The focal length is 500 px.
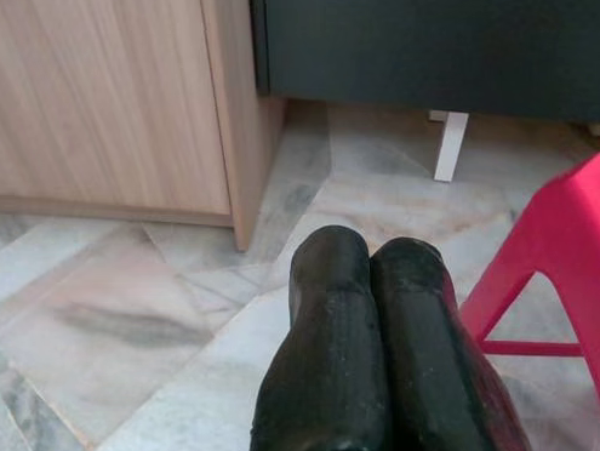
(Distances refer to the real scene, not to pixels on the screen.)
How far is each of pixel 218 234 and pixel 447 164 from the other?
0.482 meters

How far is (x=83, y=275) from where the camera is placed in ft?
2.799

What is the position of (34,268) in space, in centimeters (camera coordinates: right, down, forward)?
(-45.2, 7.4, 86.4)

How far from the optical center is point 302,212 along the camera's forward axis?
0.965 metres

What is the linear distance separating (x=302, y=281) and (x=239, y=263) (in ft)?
2.609

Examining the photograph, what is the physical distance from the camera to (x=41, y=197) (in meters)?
0.861

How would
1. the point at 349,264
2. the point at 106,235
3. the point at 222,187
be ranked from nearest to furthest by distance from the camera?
the point at 349,264 < the point at 222,187 < the point at 106,235

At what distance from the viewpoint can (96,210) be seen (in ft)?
2.926

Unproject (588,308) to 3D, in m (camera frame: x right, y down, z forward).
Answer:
(0.182, 0.052, 0.297)

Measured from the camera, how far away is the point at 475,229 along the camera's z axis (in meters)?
0.927

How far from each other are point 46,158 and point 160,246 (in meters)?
0.229

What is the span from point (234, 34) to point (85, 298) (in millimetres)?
479

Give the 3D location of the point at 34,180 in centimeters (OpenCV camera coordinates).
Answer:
(-43.5, -7.4, 83.6)

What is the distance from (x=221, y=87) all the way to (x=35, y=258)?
47.7 cm

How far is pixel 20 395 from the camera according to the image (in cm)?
70.0

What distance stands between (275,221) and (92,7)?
0.465 metres

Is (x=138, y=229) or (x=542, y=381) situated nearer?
(x=542, y=381)

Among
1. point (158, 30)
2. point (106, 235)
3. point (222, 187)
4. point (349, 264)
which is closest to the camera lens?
point (349, 264)

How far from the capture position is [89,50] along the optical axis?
0.658 m

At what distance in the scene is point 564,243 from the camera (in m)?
0.334

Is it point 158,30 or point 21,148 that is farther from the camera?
point 21,148

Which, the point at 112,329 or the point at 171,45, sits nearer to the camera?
the point at 171,45

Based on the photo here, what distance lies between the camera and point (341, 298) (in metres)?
0.072
